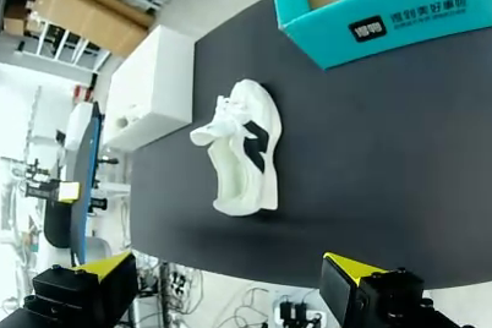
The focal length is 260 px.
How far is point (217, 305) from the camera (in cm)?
159.5
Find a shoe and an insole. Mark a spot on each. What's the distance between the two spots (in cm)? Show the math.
Shoe: at (242, 148), depth ≈ 46.9 cm
Insole: at (227, 179), depth ≈ 51.5 cm
Offset in the image plane ≈ 6.5 cm
Depth offset = 51.5 - 46.9 = 4.6 cm
Distance = √(offset in the image plane² + depth offset²) = √(6.5² + 4.6²) = 8.0 cm
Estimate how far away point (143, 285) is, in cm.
207.6
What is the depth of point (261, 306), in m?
1.354
